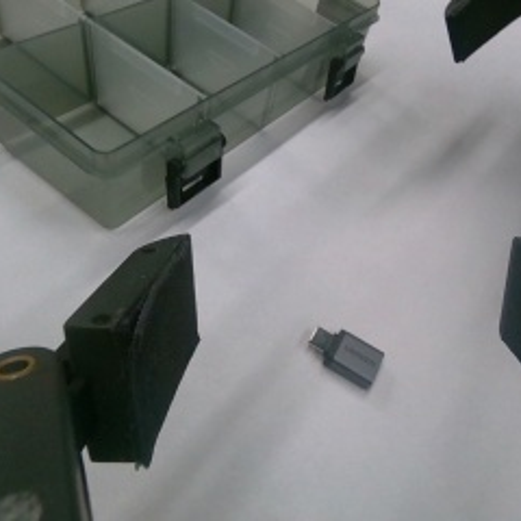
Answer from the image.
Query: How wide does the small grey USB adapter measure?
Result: 1.4 cm.
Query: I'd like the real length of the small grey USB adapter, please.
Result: 2.5 cm.
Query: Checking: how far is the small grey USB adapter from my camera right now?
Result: 16.5 cm.
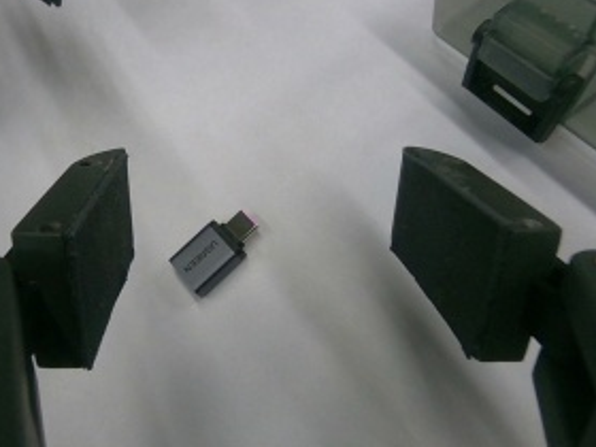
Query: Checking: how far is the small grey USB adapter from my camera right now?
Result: 13.2 cm.
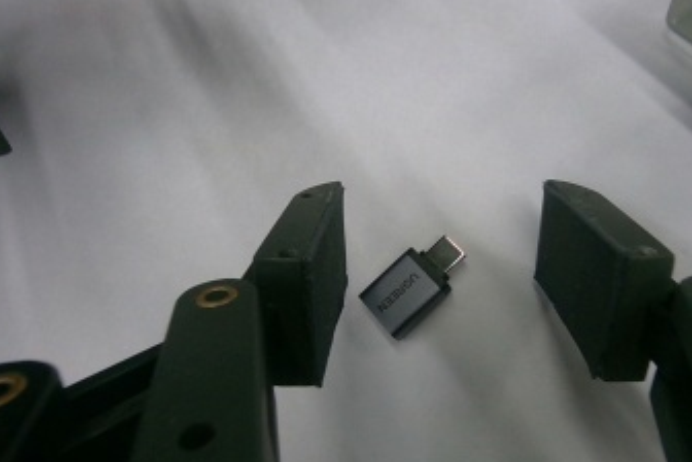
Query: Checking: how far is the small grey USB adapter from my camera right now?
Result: 10.6 cm.
